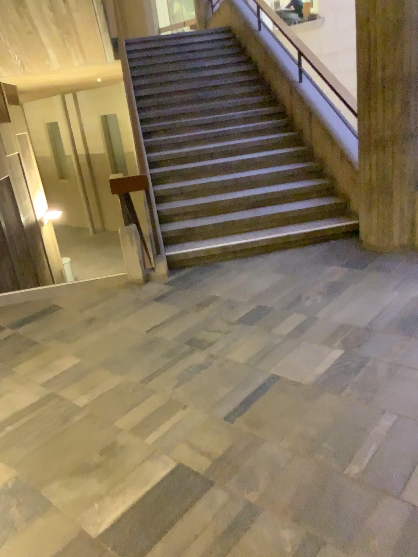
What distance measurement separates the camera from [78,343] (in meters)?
3.16

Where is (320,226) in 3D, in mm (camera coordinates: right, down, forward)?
(1118, -460, 4578)

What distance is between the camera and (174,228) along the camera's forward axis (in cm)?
469

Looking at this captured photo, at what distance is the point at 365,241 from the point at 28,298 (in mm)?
3114

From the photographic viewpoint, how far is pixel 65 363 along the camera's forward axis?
2.93 meters

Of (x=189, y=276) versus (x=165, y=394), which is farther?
(x=189, y=276)

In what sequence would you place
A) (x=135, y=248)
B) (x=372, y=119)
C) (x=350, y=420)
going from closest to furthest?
(x=350, y=420), (x=372, y=119), (x=135, y=248)

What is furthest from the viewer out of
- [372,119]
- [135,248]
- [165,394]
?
[135,248]

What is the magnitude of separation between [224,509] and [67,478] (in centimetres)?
71

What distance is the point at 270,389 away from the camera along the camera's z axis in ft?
7.84

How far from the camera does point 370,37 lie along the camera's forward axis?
3.55 metres

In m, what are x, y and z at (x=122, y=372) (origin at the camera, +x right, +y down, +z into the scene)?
(-0.51, 0.59, 2.73)

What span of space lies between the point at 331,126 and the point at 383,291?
2352mm

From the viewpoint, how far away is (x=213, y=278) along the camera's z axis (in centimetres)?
404

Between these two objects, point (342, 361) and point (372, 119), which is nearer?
point (342, 361)

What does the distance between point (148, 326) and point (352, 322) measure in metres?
1.40

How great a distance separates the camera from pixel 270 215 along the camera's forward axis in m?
4.75

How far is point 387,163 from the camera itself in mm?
3768

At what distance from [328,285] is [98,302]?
6.20 ft

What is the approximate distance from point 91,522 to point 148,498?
22 centimetres

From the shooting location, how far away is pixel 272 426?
211cm

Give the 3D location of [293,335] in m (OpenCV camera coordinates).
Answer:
(0.54, 0.40, 2.89)

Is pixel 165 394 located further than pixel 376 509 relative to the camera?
Yes
